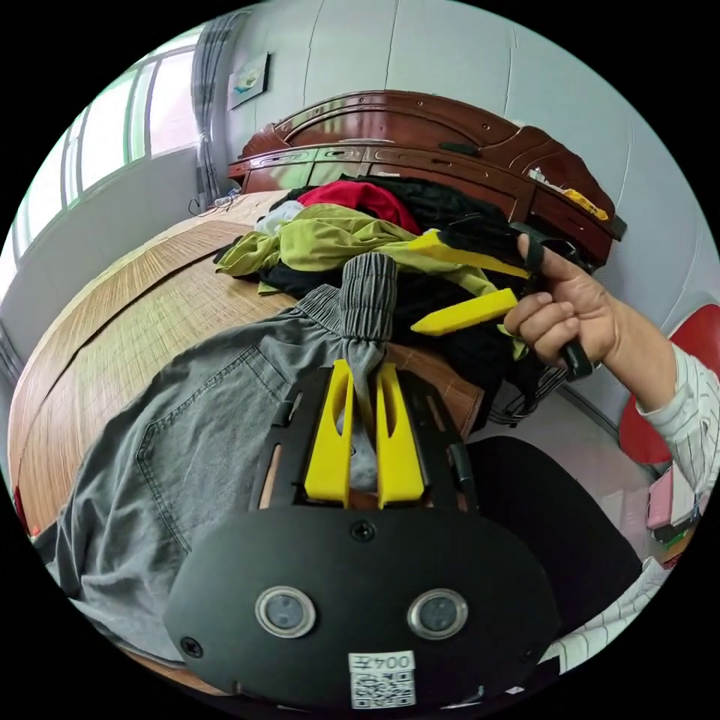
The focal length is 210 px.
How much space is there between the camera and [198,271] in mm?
479

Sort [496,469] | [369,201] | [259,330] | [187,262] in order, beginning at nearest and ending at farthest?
[496,469], [259,330], [369,201], [187,262]

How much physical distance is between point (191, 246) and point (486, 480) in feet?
3.670

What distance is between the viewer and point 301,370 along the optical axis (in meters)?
0.261

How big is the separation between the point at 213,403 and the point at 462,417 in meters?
0.319

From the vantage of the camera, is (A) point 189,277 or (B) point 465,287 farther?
(A) point 189,277

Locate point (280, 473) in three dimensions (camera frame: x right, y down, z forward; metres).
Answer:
(-0.028, 0.036, 0.064)

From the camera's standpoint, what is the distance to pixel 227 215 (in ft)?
2.932

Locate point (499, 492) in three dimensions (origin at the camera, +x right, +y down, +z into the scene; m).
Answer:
(0.147, 0.135, 0.177)

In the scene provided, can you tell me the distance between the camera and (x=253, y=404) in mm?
234

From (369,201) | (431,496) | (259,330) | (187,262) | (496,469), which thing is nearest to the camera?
(431,496)

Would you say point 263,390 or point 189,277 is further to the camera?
point 189,277

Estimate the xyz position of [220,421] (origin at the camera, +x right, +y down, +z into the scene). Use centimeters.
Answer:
(-17.1, 6.6, 21.7)

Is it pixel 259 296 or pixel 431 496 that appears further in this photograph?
pixel 259 296

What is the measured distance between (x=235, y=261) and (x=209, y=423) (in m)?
0.407

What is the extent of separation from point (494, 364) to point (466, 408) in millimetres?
104

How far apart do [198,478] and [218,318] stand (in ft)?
0.993

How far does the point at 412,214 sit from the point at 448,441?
0.487 metres

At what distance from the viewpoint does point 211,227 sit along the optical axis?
2.524 feet

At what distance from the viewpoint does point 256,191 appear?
3.534 ft

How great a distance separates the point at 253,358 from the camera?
0.874 ft

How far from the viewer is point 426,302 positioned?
0.313 m

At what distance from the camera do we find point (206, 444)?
19.9 centimetres
